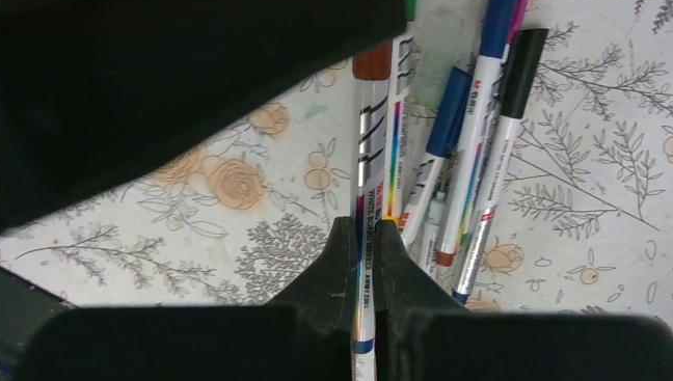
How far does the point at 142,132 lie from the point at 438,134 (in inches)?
6.34

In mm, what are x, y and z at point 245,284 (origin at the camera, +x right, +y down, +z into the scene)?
(-49, 52, 253)

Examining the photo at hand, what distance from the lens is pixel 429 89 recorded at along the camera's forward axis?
20.9 centimetres

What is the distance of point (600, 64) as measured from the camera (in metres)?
0.198

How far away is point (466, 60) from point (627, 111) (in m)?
0.081

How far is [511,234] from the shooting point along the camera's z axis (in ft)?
0.743

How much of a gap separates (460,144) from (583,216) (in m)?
0.079

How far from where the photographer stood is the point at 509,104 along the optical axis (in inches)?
7.80

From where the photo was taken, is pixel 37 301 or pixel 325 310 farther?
pixel 37 301

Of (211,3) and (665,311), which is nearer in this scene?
(211,3)

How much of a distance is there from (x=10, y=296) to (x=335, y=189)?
0.658 feet

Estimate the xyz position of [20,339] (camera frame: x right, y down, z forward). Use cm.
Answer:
(-18.6, 8.8, 28.1)

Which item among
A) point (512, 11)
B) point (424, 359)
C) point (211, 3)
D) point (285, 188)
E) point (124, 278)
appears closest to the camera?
point (424, 359)

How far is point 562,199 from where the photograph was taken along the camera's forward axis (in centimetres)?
21.8

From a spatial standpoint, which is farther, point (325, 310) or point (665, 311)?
point (665, 311)

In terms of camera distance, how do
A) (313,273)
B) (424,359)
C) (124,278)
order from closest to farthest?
(424,359) → (313,273) → (124,278)

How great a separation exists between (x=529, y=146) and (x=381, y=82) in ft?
0.395

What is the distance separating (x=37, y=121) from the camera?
5.3 cm

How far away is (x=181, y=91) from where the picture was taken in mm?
69

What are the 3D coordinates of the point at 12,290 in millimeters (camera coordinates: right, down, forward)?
(-184, 57, 272)

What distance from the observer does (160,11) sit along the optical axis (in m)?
0.064

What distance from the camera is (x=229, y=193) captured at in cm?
23.9

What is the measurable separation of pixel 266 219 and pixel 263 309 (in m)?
0.208
